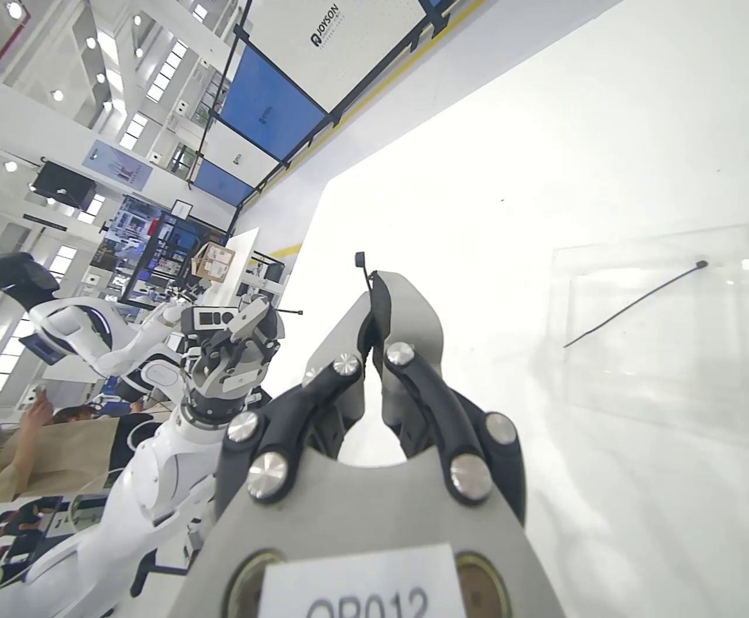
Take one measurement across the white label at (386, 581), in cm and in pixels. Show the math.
Actual size ≈ 3.2 cm
Endpoints: (263, 581), (457, 581)
Apparent size = 457 - 263 = 194 px
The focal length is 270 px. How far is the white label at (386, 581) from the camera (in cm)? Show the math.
Distance from the camera = focal length × actual size / apparent size = 270 × 3.2 / 194 = 4.5 cm
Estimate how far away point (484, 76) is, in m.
1.381
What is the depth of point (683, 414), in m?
0.164
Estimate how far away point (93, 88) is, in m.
3.953
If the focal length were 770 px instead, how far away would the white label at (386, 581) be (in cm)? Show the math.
Distance from the camera = focal length × actual size / apparent size = 770 × 3.2 / 194 = 12.7 cm
